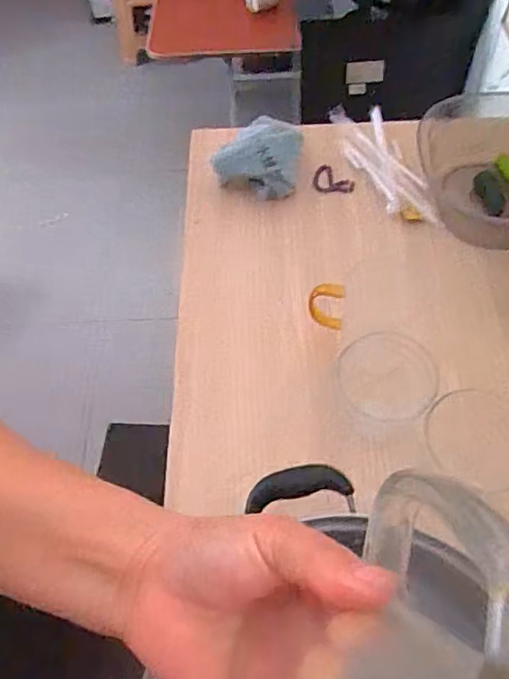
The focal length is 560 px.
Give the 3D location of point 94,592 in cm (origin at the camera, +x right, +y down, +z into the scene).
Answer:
(-6.4, 10.1, 23.2)

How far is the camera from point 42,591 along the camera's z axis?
23.8 cm

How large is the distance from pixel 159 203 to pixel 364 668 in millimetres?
1931

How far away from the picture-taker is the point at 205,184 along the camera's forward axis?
2.224 ft

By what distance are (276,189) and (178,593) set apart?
54.5 centimetres

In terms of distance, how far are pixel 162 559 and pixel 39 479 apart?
7.0cm

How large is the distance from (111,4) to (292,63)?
84.3cm

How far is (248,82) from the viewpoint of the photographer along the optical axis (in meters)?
2.032

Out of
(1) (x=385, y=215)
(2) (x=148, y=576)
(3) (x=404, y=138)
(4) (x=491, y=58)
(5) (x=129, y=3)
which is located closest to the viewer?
(2) (x=148, y=576)

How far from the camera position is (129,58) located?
7.392 feet

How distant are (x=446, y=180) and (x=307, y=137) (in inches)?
8.04

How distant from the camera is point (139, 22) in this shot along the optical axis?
2167 millimetres

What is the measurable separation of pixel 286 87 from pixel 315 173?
4.612 ft

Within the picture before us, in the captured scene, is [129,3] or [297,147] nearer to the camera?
[297,147]

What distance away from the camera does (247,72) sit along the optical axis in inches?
78.22

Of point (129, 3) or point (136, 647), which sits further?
point (129, 3)

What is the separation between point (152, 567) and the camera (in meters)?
0.224

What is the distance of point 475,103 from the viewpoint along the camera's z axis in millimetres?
737

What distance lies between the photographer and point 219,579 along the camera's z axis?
0.212 meters

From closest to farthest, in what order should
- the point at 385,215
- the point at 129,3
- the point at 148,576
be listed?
the point at 148,576 → the point at 385,215 → the point at 129,3

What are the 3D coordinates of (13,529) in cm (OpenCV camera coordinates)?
(-10.0, 7.9, 24.1)

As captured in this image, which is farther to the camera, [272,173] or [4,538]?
[272,173]

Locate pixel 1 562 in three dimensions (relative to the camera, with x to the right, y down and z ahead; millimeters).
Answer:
(-105, 93, 242)
